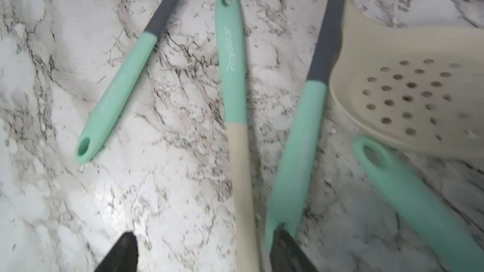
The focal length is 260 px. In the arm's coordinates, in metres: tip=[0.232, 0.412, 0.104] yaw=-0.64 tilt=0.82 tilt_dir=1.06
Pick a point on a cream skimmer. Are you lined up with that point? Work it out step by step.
Cream skimmer: pixel (239, 156)
Spot straight below the gripper: (223, 226)
Gap right in the image ~ 0.013 m
Gap up in the image ~ 0.043 m
Image right, in the arm's axes = (cos(yaw), sin(yaw)) = (cos(-0.64), sin(-0.64)) = (0.802, -0.597)
Image up, in the arm's axes = (-sin(yaw), cos(yaw)) = (0.597, 0.802)
Move = gap right * image right + gap up * image up = 0.013 * (0.802, -0.597) + 0.043 * (0.597, 0.802) = (0.036, 0.027) m
Target = tip + move = (0.232, 0.412) + (0.036, 0.027) = (0.268, 0.439) m
Distance to move = sqrt(0.036**2 + 0.027**2) = 0.045 m
Lined up (within 0.02 m)? 0.045 >= 0.02, so no
